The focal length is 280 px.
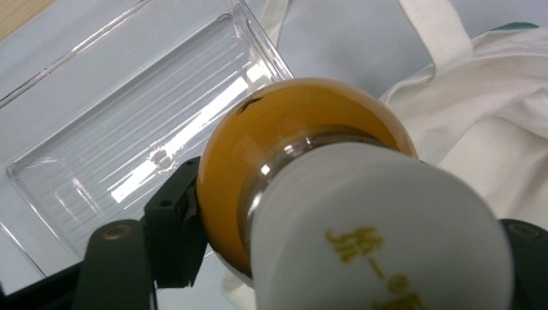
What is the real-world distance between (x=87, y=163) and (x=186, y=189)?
0.702 feet

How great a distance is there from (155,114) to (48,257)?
0.176 meters

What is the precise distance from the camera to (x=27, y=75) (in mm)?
248

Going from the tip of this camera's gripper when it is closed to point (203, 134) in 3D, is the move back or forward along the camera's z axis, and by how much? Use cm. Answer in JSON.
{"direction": "forward", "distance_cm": 14.1}

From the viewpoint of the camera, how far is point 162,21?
243 mm

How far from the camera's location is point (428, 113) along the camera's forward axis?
0.633 feet

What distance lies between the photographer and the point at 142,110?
252 mm

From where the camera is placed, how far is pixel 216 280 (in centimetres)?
27.4

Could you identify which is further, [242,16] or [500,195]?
[500,195]

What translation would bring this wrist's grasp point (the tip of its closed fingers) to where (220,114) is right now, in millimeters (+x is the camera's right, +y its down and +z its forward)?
(-58, -44, 140)

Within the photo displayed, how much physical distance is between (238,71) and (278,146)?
0.183 metres

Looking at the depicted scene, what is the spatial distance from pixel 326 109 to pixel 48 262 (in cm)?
31.9

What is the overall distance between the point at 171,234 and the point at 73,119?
0.233 m

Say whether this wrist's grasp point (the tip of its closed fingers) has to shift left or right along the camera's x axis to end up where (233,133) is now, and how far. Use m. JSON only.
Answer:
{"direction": "left", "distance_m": 0.023}

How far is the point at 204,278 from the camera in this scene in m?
0.273

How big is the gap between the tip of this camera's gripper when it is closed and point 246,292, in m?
0.105

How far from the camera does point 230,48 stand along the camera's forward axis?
24.7 cm

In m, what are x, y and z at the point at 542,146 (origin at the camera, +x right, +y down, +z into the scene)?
(0.250, -0.008, 0.260)

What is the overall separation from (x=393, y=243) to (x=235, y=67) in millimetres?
224

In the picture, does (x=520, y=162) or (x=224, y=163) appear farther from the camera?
(x=520, y=162)

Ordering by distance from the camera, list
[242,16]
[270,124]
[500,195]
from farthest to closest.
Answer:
[500,195] → [242,16] → [270,124]

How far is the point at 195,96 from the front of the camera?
0.251 m

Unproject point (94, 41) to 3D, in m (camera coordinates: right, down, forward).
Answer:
(-0.157, -0.100, 0.244)

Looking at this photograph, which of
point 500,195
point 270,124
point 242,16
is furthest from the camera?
point 500,195

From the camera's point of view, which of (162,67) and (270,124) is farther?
(162,67)

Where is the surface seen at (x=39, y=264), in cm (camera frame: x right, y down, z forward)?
(-22.7, 10.5, 26.9)

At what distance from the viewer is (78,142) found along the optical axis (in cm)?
25.5
